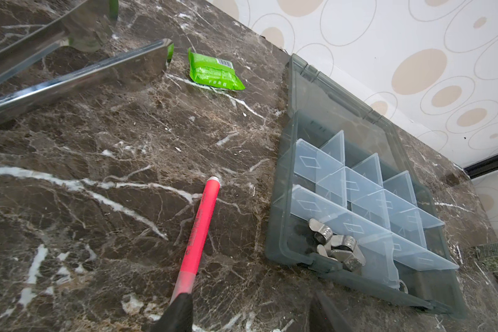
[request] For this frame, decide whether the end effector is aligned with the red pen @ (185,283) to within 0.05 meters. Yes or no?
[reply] No
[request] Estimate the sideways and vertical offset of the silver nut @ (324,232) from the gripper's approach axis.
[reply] Right: 0.097 meters, then down: 0.084 meters
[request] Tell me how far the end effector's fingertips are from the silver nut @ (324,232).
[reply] 0.200 meters
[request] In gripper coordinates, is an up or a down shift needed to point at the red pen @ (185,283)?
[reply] Down
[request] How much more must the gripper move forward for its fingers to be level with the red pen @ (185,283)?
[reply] 0.068 meters
